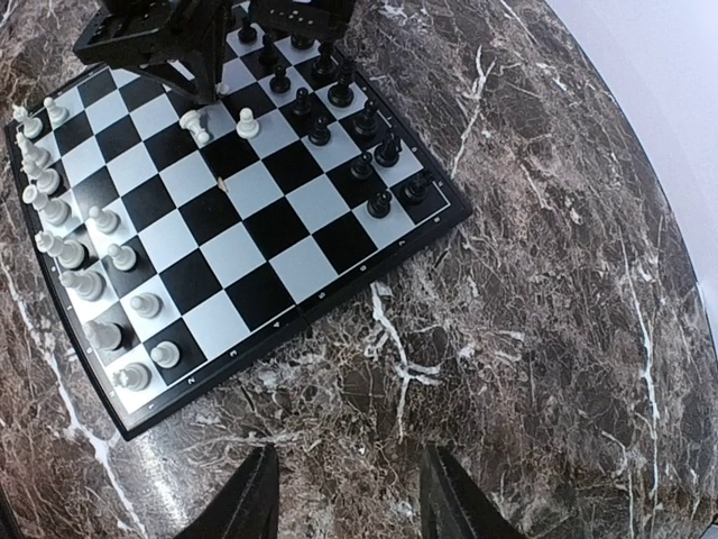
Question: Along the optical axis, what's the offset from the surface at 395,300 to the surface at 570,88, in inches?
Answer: 3.2 in.

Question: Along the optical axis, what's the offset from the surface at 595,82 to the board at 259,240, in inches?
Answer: -4.6 in.

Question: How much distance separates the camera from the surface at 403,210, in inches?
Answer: 10.1 in.

